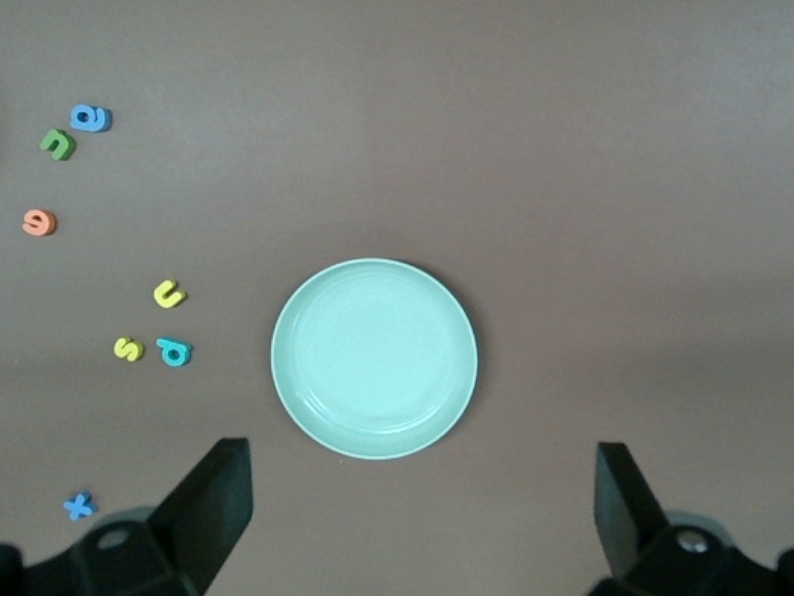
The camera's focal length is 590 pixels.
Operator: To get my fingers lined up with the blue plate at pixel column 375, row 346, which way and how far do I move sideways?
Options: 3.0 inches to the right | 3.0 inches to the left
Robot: 3.0 inches to the left
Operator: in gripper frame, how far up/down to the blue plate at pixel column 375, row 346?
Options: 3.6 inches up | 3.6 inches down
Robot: 3.6 inches down
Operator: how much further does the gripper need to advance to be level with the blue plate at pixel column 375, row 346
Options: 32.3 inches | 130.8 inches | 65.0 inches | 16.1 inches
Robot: 16.1 inches
